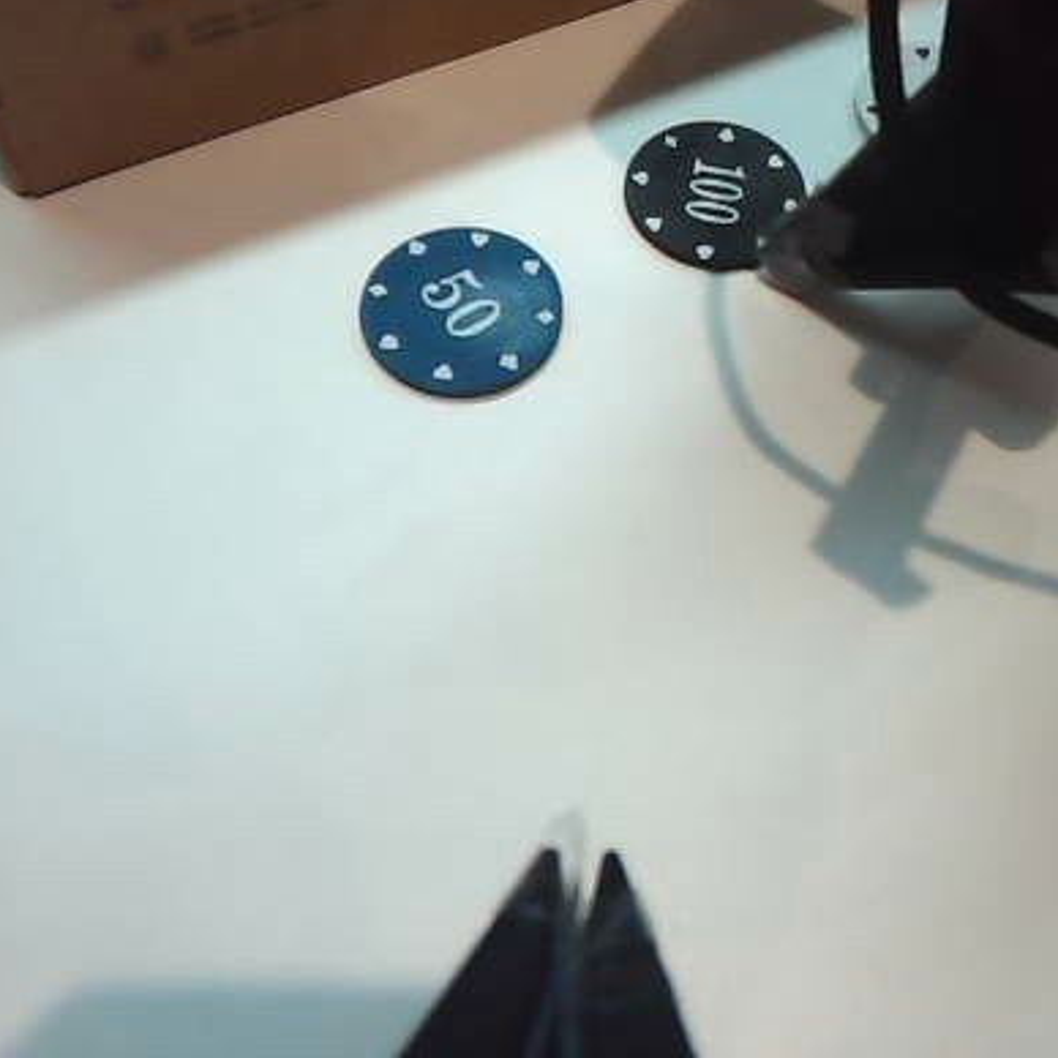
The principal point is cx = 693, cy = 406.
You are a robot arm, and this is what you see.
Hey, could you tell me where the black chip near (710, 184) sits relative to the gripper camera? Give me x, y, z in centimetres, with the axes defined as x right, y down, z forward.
[0.3, -4.8, 26.4]
